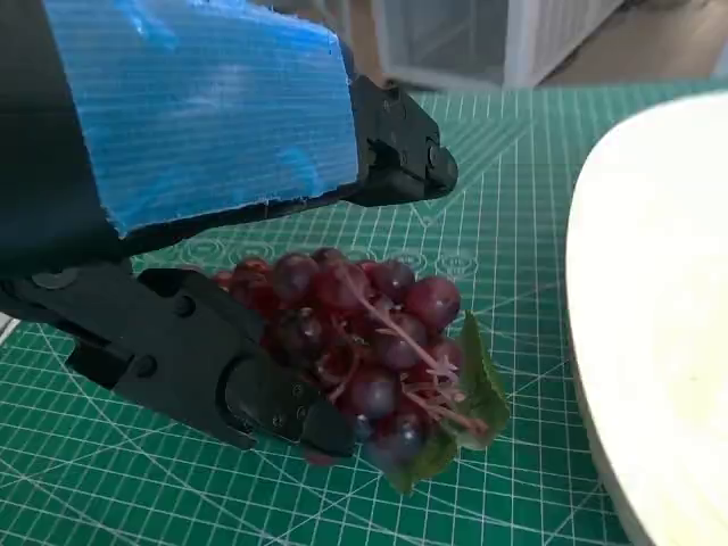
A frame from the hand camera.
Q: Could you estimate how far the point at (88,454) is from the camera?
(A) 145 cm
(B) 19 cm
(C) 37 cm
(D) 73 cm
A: (B)
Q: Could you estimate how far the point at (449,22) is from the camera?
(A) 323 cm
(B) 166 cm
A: (B)
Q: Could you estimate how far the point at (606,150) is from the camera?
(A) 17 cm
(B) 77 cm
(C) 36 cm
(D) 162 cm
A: (A)
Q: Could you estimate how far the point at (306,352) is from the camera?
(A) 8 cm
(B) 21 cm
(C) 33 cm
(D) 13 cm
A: (D)
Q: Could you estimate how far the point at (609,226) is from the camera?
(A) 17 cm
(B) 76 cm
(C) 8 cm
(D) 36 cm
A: (A)
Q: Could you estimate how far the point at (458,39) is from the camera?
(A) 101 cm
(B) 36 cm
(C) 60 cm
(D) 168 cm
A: (D)
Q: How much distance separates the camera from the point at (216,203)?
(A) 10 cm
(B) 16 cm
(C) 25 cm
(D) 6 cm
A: (D)
